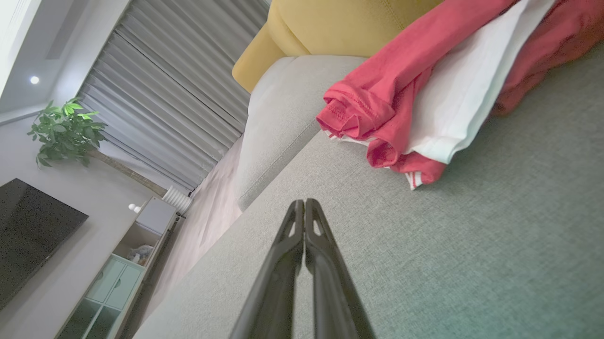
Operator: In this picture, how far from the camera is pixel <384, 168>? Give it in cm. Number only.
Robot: 21.3
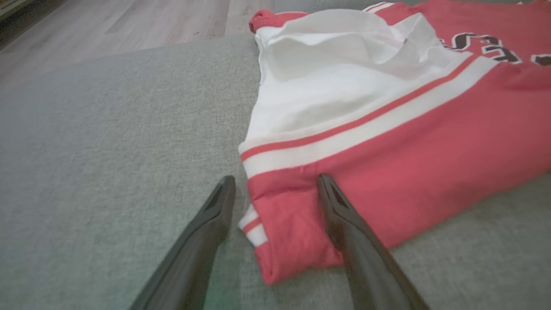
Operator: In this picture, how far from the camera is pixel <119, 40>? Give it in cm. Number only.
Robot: 109.4
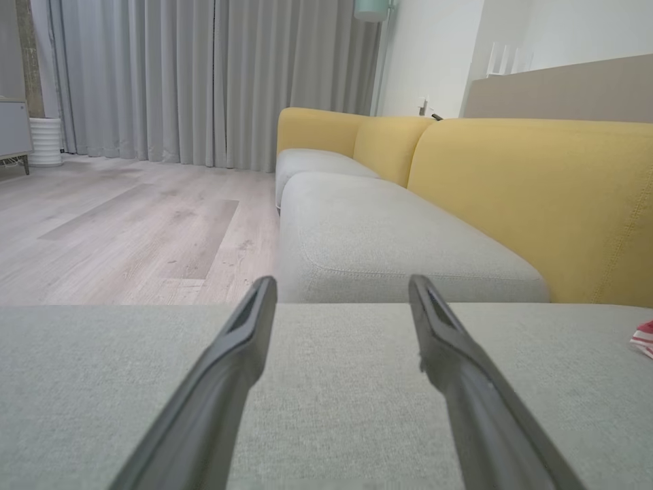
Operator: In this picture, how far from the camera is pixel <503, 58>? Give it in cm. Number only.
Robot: 166.1
